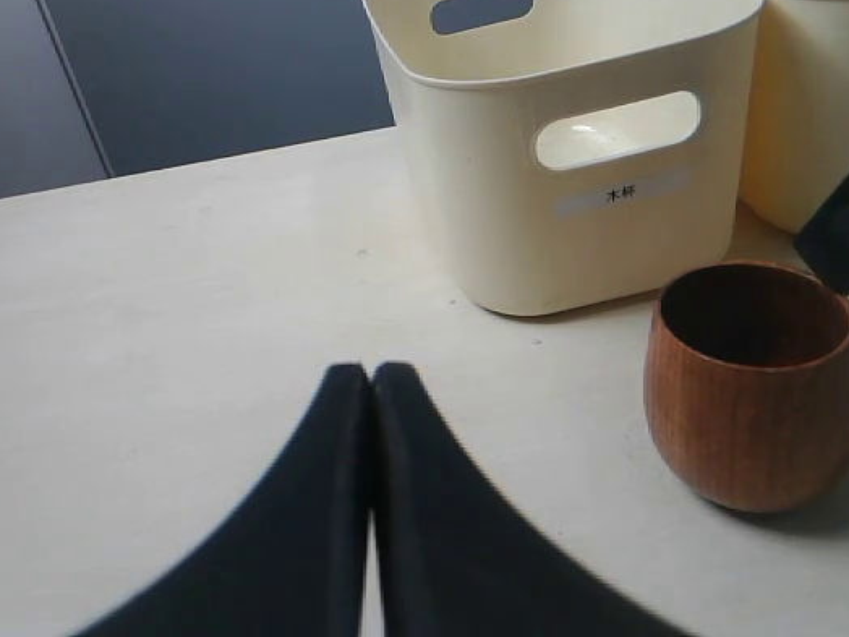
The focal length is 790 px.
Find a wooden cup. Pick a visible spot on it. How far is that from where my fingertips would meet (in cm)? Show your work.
Where the fingertips would meet: pixel (371, 424), depth ≈ 12.0 cm
Wooden cup: pixel (754, 370), depth ≈ 28.3 cm
Forward = object depth - fingertip depth = 28.3 - 12.0 = 16.3 cm
Right of the fingertips ≈ 13.7 cm
Down from the fingertips ≈ 2.4 cm
Straight-line distance = sqrt(forward^2 + right^2 + down^2) = sqrt(16.3^2 + 13.7^2 + 2.4^2) = 21.4 cm
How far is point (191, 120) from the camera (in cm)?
109.7
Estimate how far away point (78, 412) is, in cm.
46.4
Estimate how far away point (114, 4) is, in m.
1.025
